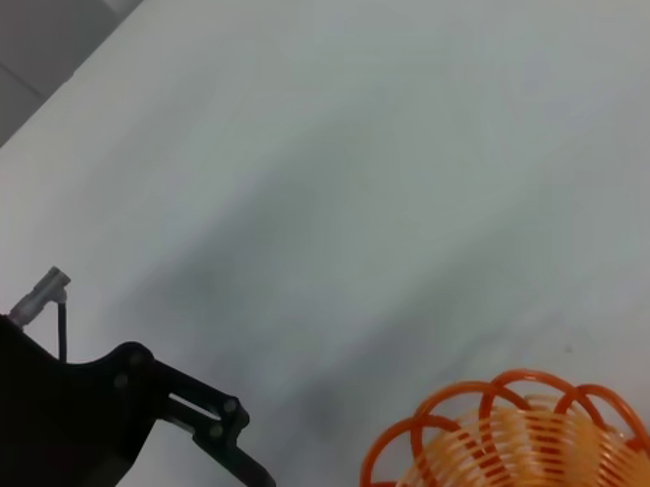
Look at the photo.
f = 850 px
<question>Could you check if point column 502, row 121 is closer to the camera than 19 cm?</question>
<answer>no</answer>
<question>Could you check if point column 578, row 295 is closer to the camera than 17 cm?</question>
<answer>no</answer>
<question>Could you check if point column 230, row 455 is closer to the camera than 60 cm?</question>
<answer>yes</answer>
<question>Could you check if point column 128, row 126 is closer to the camera than 30 cm?</question>
<answer>no</answer>
<question>Could you check if point column 445, row 329 is closer to the camera than 29 cm?</question>
<answer>no</answer>
<question>Could you check if point column 242, row 67 is closer to the camera than 80 cm?</question>
<answer>yes</answer>
